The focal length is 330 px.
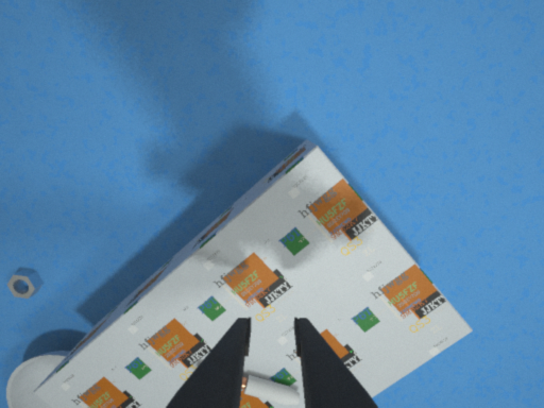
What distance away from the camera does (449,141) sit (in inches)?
9.11

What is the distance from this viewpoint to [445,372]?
27.6cm

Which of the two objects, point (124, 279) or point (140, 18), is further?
point (124, 279)

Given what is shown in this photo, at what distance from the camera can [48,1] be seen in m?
0.218

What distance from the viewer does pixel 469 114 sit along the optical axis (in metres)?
0.227

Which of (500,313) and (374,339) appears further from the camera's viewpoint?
(500,313)

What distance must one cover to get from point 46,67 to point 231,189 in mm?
153

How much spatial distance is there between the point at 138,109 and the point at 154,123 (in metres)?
0.014

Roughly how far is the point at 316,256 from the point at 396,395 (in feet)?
0.632

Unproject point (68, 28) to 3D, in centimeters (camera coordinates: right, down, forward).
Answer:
(-13.8, -11.9, 22.2)

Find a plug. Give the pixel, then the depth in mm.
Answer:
(270, 390), 188 mm

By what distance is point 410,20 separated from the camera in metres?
0.214

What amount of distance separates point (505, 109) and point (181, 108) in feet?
0.738

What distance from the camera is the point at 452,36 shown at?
216 mm

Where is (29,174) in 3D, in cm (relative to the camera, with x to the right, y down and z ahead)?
(-18.3, -2.2, 24.6)

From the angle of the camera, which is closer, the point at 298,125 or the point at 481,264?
the point at 298,125

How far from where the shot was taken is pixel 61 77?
0.229m

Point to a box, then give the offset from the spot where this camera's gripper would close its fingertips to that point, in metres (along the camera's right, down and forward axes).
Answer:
(272,282), offset (0.000, -0.008, 0.039)

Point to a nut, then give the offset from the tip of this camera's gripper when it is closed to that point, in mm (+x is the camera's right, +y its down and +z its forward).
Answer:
[20,286], offset (-203, 15, 122)

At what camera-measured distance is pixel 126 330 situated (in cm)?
19.1
